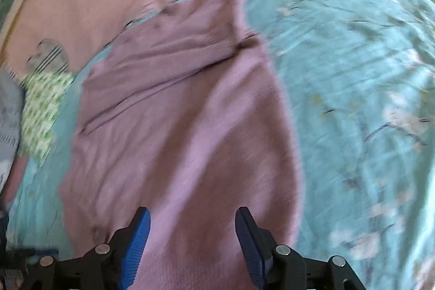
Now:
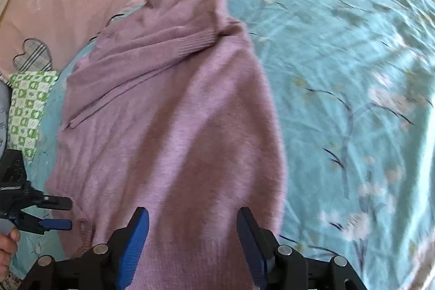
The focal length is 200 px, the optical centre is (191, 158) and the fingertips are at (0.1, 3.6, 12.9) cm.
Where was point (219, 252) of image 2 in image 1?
[234, 265]
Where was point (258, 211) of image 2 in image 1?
[274, 229]
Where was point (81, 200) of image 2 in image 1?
[96, 206]
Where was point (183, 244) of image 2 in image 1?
[197, 256]
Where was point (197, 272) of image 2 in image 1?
[210, 284]
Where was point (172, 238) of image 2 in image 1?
[187, 249]
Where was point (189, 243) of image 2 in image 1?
[204, 255]
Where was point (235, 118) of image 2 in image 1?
[253, 135]
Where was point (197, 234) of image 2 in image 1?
[212, 246]
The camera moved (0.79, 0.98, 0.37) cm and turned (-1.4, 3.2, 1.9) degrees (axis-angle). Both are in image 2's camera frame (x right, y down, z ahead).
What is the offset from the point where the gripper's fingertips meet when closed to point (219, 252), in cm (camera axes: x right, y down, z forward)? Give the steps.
Match in image 1: (234, 265)
Lens distortion: too large to triangulate
Estimated depth ≈ 15.7 cm
Right of the camera ≈ 2.4 cm
Down from the camera ≈ 8.1 cm
Offset = (right, down, depth) − fingertips = (2.4, 8.1, 15.7) − (0.1, 3.6, 12.9) = (2.3, 4.5, 2.8) cm
Is that point where the fingertips would close? no
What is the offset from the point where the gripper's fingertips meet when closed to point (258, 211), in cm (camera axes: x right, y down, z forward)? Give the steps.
Match in image 1: (274, 229)
Lens distortion: too large to triangulate
Estimated depth ≈ 15.1 cm
Right of the camera ≈ 5.4 cm
Down from the camera ≈ 4.3 cm
Offset = (right, down, depth) − fingertips = (5.4, 4.3, 15.1) − (0.1, 3.6, 12.9) = (5.3, 0.7, 2.2) cm
Is that point where the fingertips would close? no
